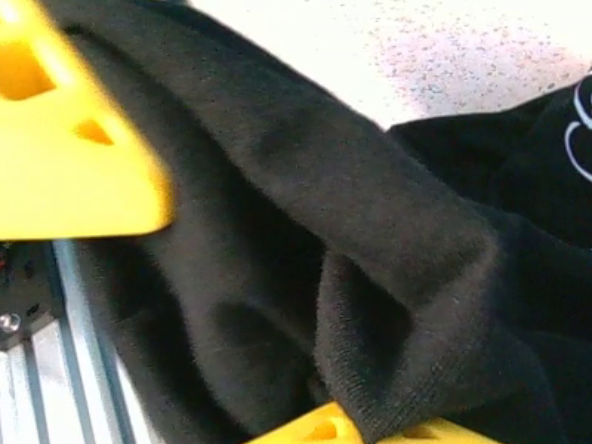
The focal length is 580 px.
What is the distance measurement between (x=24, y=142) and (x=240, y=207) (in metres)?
0.03

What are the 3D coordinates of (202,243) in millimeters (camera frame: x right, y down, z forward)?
(-16, 4, 103)

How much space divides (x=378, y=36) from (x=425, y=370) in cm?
37.8

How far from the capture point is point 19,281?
43.8cm

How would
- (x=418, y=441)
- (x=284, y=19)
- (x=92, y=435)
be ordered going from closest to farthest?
(x=418, y=441), (x=92, y=435), (x=284, y=19)

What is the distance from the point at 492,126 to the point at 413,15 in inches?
5.46

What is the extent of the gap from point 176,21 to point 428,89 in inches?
12.20

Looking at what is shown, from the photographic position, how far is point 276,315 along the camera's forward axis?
0.11 m

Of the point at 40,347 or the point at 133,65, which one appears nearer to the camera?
the point at 133,65

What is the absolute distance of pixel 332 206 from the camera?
0.09 meters

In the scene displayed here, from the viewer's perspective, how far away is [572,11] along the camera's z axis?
0.36 meters

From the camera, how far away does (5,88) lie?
3.85 inches

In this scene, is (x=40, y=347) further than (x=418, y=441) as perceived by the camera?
Yes

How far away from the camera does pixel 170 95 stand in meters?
0.10

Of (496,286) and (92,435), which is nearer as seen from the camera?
(496,286)

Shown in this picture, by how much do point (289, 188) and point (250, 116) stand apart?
0.01 meters

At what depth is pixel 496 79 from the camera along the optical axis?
0.36 m

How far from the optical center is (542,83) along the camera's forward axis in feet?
1.14

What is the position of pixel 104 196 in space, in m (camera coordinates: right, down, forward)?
(-0.031, -0.004, 0.099)

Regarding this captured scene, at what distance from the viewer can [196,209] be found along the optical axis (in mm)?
100

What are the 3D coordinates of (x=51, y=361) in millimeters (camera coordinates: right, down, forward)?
(-161, 92, 402)

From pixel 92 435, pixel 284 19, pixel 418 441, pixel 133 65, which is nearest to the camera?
pixel 418 441

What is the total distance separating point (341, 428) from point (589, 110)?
24.9 centimetres
